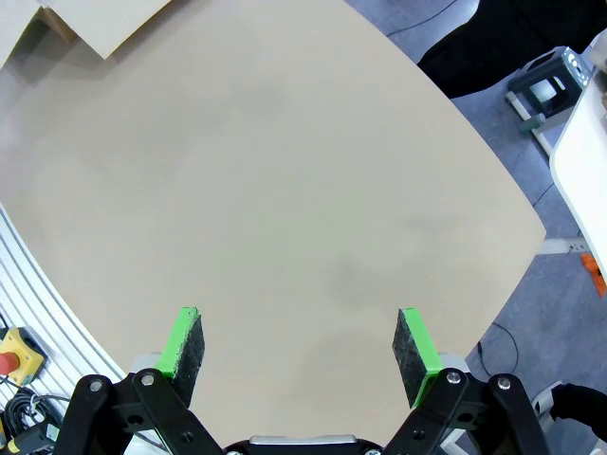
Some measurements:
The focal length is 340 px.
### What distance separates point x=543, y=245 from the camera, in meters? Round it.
0.78 m.

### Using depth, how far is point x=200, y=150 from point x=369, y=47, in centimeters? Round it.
29 cm.

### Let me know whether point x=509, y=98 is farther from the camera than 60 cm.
Yes.

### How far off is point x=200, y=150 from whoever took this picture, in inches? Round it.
16 in.

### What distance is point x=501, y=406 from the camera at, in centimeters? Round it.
8 cm.

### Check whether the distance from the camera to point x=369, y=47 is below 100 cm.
Yes.

